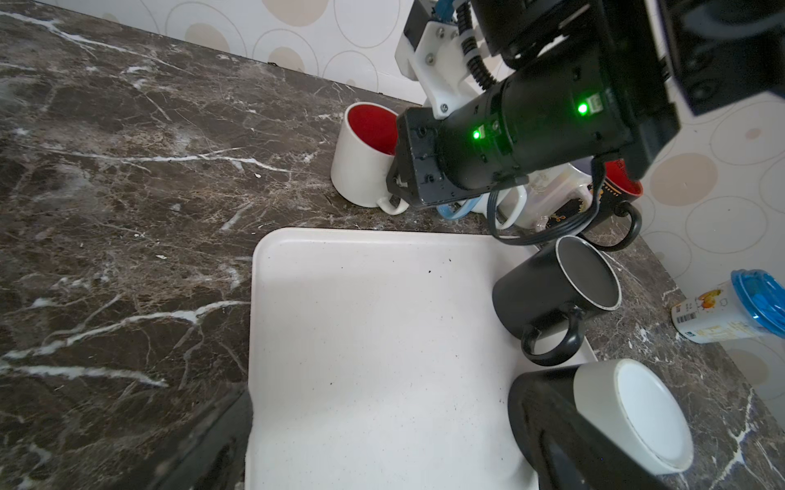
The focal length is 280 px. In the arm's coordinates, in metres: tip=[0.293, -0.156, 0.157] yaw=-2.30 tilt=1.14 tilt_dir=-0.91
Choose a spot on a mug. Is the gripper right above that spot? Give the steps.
Mug: at (360, 161)
Going straight down, the gripper lands at: (317, 437)
Offset right in the picture ≈ 0.003 m
Offset up in the picture ≈ 0.221 m
Picture right, in the arm's axes = (cos(yaw), sin(yaw)) = (cos(-2.30), sin(-2.30)) = (-0.666, -0.746)
Picture up, in the arm's axes = (-sin(yaw), cos(yaw)) = (0.746, -0.666)
Move = offset right × picture right + offset up × picture up = 0.003 × (-0.666, -0.746) + 0.221 × (0.746, -0.666) = (0.163, -0.149) m
Goal = tip + move = (0.293, -0.156) + (0.163, -0.149) = (0.456, -0.305) m
Distance to move = √(0.163² + (-0.149)²) = 0.221 m
Lined up (within 0.02 m)? 0.221 ≥ 0.02, so no
